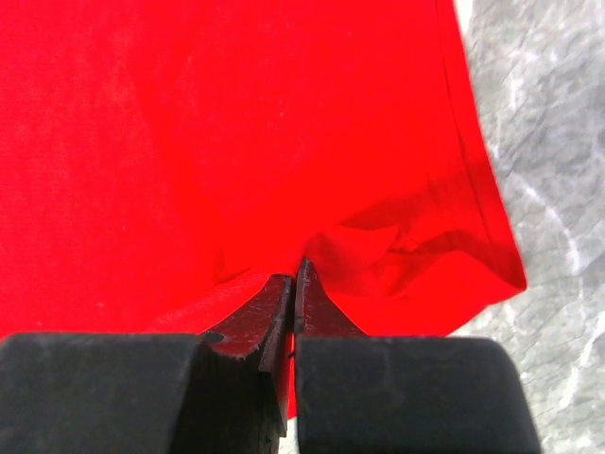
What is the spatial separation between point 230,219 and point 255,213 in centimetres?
1.7

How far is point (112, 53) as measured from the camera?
0.214 meters

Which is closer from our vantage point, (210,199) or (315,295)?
(315,295)

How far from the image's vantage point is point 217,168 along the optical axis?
21.9 cm

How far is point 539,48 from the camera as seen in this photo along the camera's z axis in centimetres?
17.6

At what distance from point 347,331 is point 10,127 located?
0.273m

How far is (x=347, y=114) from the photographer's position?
0.197 m

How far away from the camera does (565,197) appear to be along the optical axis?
0.617ft

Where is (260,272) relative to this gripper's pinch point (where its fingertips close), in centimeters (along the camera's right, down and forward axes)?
(-2.5, 1.1, 7.8)

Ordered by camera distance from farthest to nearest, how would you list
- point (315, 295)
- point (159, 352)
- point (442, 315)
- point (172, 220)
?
point (172, 220), point (442, 315), point (315, 295), point (159, 352)

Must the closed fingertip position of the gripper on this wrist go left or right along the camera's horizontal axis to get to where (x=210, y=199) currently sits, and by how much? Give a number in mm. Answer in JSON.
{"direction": "left", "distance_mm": 55}

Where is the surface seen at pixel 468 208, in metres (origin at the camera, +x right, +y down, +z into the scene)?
(0.083, -0.009, 0.195)

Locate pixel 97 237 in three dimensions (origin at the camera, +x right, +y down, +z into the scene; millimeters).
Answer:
(-142, 9, 246)

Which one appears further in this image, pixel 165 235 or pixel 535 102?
pixel 165 235

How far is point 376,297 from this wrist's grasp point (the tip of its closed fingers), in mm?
78

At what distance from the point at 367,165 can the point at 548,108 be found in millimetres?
92

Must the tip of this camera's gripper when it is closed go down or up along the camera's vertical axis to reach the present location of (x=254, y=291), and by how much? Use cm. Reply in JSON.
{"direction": "down", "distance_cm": 2.3}

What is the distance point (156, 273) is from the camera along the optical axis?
24.3 centimetres

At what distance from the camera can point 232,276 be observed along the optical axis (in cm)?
23.3

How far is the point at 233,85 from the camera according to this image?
0.206 m

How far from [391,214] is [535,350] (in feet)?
0.373

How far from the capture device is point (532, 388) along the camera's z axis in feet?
0.704

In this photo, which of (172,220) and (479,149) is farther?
(172,220)

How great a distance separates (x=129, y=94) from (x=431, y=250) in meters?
0.196

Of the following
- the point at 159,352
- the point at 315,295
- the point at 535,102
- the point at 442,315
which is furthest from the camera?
the point at 442,315

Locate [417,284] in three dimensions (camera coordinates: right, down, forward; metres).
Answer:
(0.059, 0.033, 0.205)

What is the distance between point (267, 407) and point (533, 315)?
19.5 centimetres
